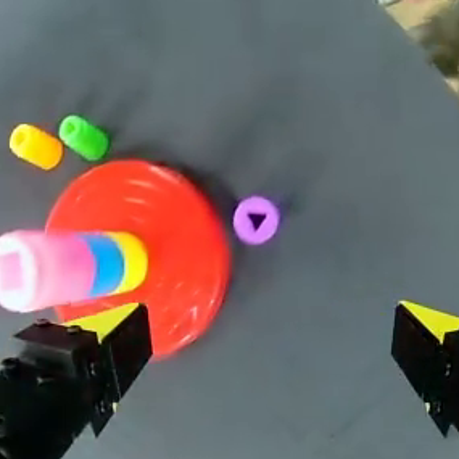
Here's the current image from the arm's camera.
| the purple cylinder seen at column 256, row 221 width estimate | 3 cm |
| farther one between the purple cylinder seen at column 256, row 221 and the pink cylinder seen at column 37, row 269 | The purple cylinder |
